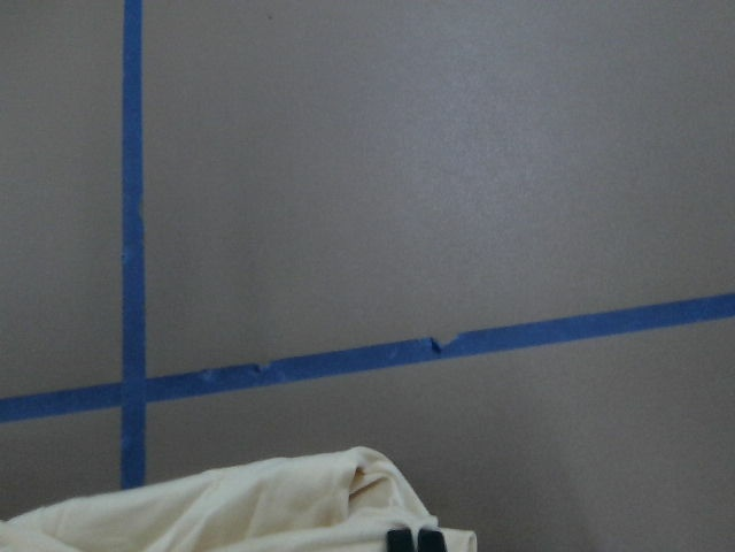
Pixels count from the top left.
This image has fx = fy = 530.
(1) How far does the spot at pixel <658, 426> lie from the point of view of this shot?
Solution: 8.3 inches
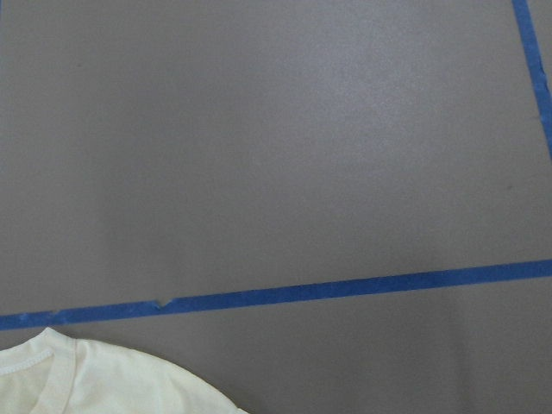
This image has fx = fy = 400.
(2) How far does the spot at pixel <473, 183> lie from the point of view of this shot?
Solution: 10.1 inches
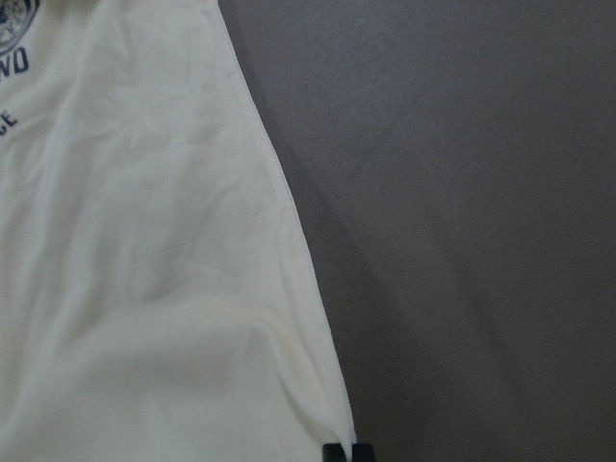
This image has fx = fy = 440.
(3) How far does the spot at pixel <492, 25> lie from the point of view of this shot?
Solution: 9.3 inches
